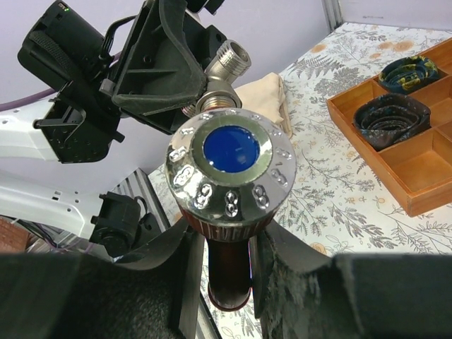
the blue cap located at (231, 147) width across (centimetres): 2
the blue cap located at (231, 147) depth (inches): 3
